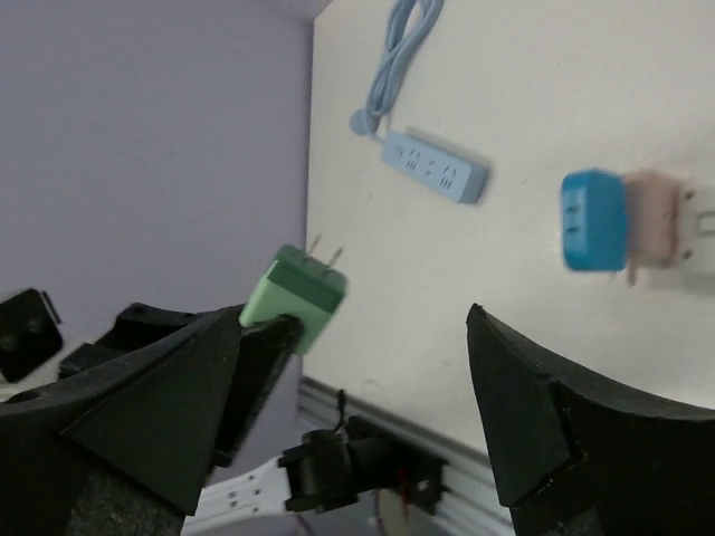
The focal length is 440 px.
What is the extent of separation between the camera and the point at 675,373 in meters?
0.318

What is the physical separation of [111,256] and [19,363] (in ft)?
1.655

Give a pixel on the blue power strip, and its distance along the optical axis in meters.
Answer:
(436, 168), 0.507 meters

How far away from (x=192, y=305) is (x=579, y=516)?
29.57 inches

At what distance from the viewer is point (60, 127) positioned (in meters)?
0.651

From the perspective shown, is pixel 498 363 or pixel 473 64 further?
pixel 473 64

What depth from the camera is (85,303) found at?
0.660m

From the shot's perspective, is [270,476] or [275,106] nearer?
[270,476]

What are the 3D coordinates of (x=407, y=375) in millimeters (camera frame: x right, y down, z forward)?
(54, 145, 579)

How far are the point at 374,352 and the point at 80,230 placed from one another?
0.481 metres

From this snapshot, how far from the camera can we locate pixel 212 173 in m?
0.772

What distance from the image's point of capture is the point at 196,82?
76.2cm

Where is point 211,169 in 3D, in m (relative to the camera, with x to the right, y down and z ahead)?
(-0.272, -0.170, 0.771)

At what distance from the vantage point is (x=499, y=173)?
46.2 cm

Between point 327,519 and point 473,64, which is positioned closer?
point 473,64

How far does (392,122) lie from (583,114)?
0.296 meters

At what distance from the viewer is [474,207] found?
1.611 ft

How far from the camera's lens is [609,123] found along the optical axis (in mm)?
366

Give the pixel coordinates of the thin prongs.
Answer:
[336, 257]
